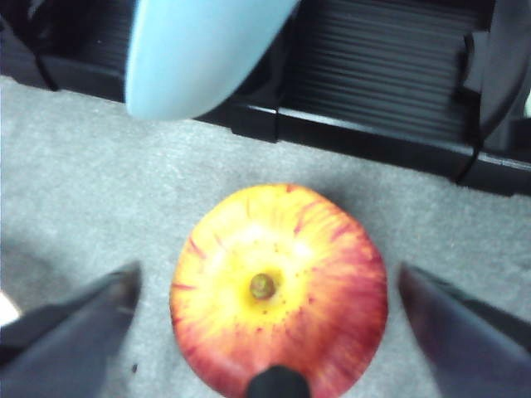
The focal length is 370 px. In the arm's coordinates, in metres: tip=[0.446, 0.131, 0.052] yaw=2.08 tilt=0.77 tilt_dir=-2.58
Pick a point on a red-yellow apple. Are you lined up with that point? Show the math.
Red-yellow apple: at (278, 285)
Spot straight below the gripper: (271, 269)
Error right in the picture ≈ 0.003 m
Error up in the picture ≈ -0.010 m
Picture right, in the arm's axes = (cos(yaw), sin(yaw)) = (cos(2.08), sin(2.08)) = (-0.487, 0.873)
Picture up, in the arm's axes = (-sin(yaw), cos(yaw)) = (-0.873, -0.487)
Move = error right × picture right + error up × picture up = 0.003 × (-0.487, 0.873) + (-0.010) × (-0.873, -0.487) = (0.007, 0.007) m
Goal = tip + move = (0.446, 0.131) + (0.007, 0.007) = (0.453, 0.138) m
Length of the move = √(0.007² + 0.007²) = 0.010 m
Lined up (within 0.02 m)? 0.010 < 0.02, so yes
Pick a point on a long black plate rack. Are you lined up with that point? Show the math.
Long black plate rack: at (373, 91)
Spot straight below the gripper: (271, 269)
Error right in the picture ≈ 0.049 m
Error up in the picture ≈ 0.094 m
Picture right, in the arm's axes = (cos(yaw), sin(yaw)) = (cos(2.08), sin(2.08)) = (-0.487, 0.873)
Picture up, in the arm's axes = (-sin(yaw), cos(yaw)) = (-0.873, -0.487)
Move = error right × picture right + error up × picture up = 0.049 × (-0.487, 0.873) + 0.094 × (-0.873, -0.487) = (-0.106, -0.003) m
Goal = tip + move = (0.446, 0.131) + (-0.106, -0.003) = (0.340, 0.128) m
Length of the move = √((-0.106)² + (-0.003)²) = 0.106 m
Lined up (within 0.02 m)? 0.106 ≥ 0.02, so no
